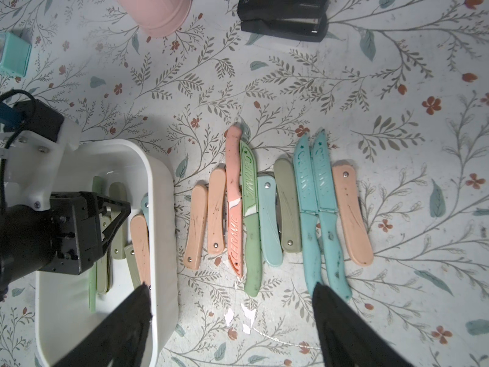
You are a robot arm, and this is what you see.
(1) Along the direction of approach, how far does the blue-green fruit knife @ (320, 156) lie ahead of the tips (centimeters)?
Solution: Approx. 15.6 cm.
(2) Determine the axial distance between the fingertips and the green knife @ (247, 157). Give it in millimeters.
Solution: Approx. 176 mm.
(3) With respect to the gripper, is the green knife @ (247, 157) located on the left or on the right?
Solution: The green knife @ (247, 157)? right.
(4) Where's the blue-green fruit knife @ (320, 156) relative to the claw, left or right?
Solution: right
